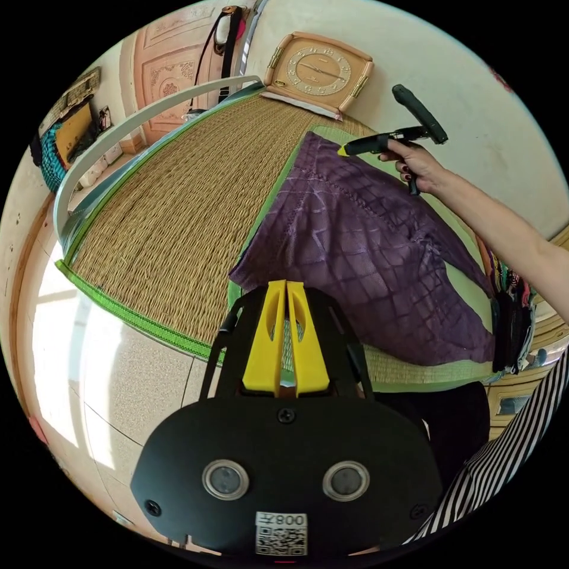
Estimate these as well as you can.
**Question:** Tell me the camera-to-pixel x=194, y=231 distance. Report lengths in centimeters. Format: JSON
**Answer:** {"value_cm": 20.2}

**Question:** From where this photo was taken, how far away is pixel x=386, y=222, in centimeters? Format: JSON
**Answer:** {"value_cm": 29.0}

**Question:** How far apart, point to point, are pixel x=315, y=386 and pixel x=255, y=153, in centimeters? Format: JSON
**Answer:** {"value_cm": 39.5}

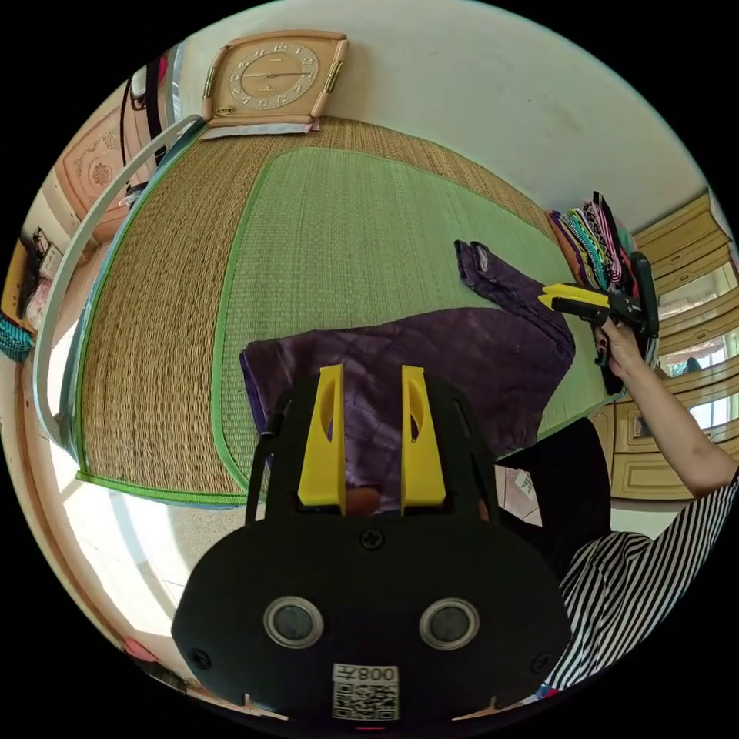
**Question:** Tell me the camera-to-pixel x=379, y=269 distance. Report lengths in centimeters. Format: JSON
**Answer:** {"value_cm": 32.9}

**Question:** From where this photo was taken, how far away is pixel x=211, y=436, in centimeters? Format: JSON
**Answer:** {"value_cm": 21.6}

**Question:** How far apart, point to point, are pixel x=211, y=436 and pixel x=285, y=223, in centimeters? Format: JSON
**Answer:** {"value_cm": 34.4}

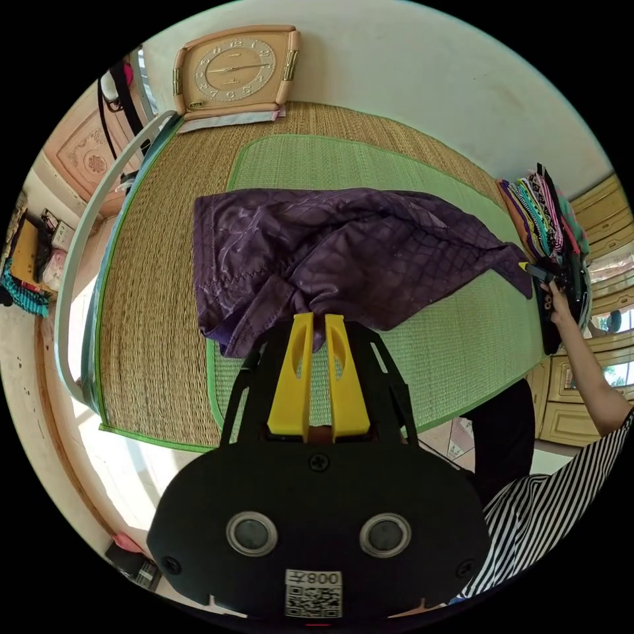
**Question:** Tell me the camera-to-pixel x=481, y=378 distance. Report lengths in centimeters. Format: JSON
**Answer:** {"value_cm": 34.8}

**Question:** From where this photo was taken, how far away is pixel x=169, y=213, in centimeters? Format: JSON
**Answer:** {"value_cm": 27.2}

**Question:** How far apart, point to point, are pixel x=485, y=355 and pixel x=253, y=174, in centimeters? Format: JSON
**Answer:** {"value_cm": 70.2}

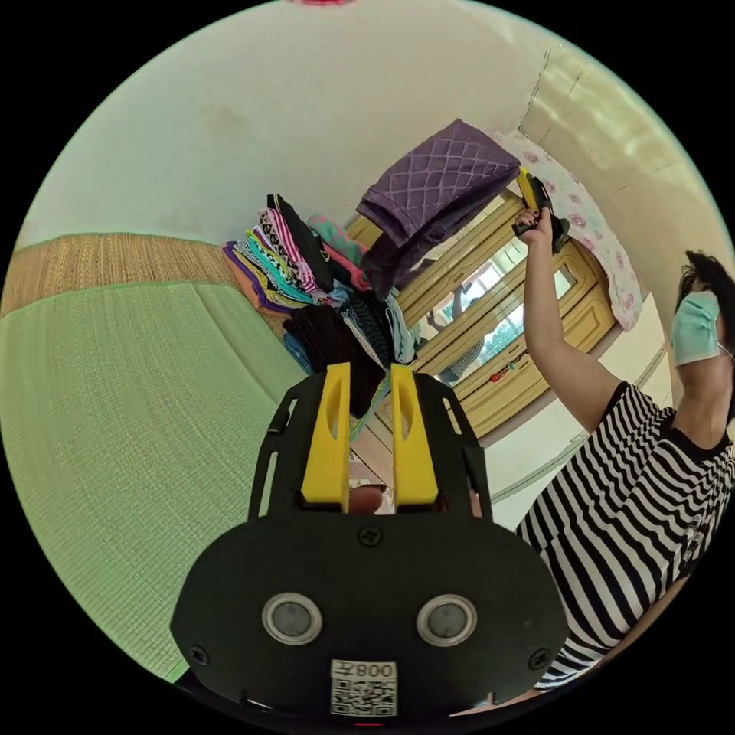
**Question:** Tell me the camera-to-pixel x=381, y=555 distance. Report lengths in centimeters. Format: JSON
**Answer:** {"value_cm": 4.3}

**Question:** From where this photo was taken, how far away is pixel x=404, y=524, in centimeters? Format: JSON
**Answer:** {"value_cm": 4.9}

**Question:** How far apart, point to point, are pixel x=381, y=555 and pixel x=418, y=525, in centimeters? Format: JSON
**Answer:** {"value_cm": 1.3}

